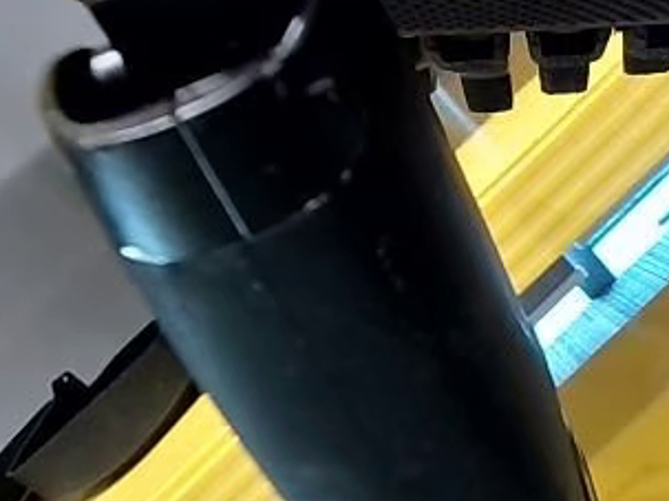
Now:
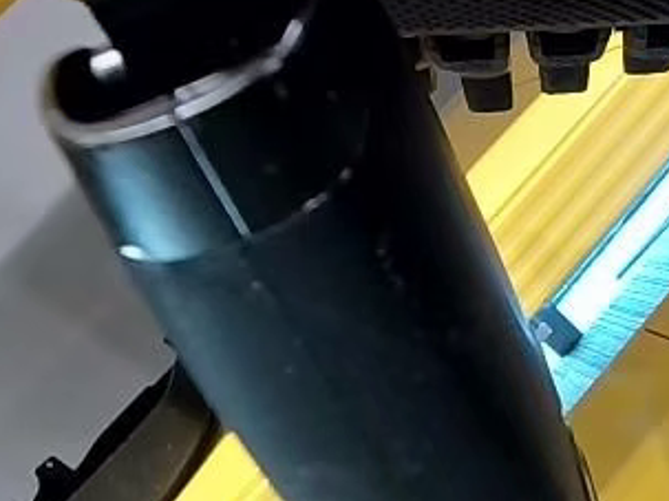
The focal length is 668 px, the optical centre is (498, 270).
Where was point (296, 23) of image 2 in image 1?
on the gripper
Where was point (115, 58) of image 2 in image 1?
on the gripper
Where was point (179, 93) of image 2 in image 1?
on the gripper
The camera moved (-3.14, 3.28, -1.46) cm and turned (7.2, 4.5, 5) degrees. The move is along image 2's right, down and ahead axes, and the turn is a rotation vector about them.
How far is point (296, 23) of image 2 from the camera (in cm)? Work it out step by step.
Same point in image 1: it moves with the camera, so can't triangulate
Depth by eye ≈ 4.9 cm
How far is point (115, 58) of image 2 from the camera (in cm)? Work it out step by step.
Same point in image 1: it moves with the camera, so can't triangulate
Depth by eye ≈ 5.3 cm
